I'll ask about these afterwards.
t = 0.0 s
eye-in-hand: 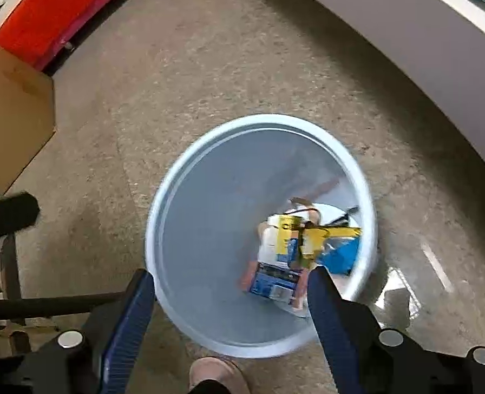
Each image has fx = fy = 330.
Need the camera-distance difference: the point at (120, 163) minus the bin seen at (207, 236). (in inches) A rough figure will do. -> 14 inches.
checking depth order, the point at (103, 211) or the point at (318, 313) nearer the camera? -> The point at (318, 313).
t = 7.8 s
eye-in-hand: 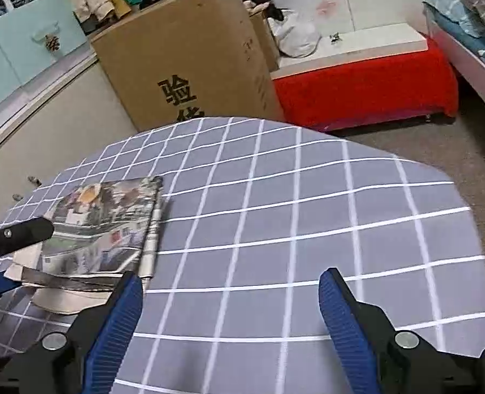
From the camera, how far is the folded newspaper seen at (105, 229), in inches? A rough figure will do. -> 9 inches.
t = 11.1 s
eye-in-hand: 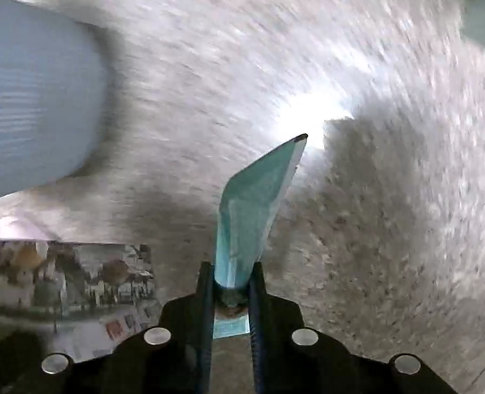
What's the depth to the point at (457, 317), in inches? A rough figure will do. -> 8 inches.
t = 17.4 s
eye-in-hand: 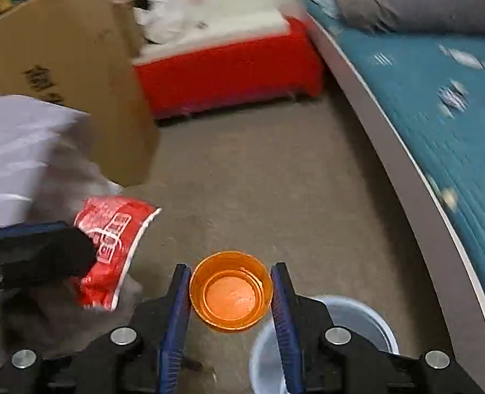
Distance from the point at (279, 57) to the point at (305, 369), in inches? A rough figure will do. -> 55 inches.
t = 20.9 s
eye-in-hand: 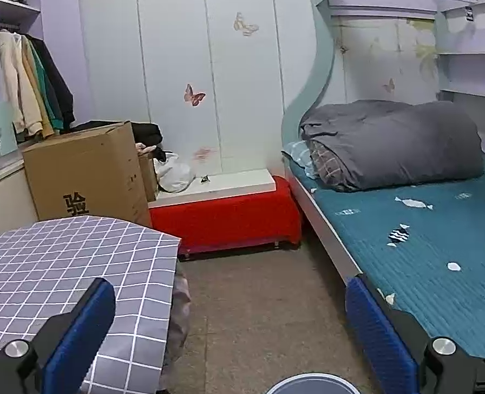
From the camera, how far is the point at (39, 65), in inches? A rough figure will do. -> 54 inches.
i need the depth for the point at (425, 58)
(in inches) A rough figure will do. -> 73 inches.
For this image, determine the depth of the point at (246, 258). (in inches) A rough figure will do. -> 71 inches.
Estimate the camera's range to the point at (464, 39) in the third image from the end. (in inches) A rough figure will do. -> 6 inches.
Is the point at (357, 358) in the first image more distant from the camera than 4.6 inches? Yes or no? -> No.
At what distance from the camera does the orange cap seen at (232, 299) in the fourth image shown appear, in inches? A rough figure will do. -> 4 inches.
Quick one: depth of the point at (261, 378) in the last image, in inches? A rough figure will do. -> 41 inches.
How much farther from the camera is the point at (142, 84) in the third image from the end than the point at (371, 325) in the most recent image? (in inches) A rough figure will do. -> 5 inches.
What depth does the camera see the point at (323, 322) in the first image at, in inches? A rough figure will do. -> 4 inches.
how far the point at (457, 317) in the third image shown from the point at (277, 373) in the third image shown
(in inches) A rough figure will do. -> 7 inches.
